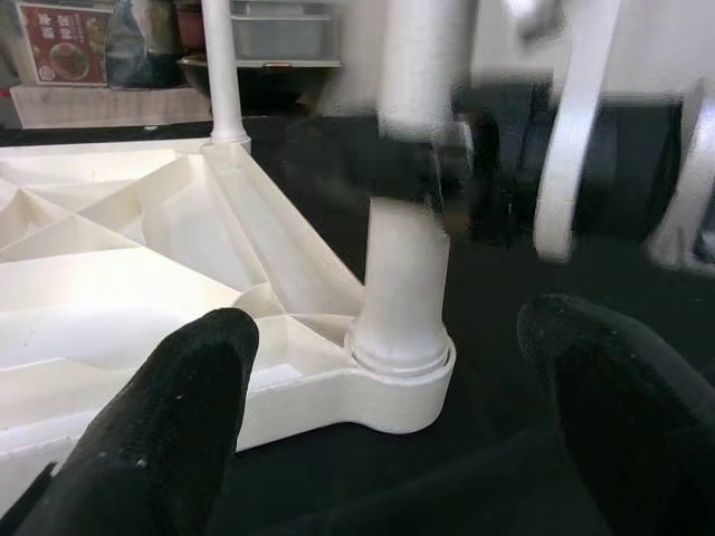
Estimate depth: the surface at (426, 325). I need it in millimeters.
230 millimeters

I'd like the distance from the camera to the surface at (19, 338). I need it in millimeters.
273 millimeters

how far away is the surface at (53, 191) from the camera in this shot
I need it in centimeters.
45.1 centimeters

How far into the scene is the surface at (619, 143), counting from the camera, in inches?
5.6 inches

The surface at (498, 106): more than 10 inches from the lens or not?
nope

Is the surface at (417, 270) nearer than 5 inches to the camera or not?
nope

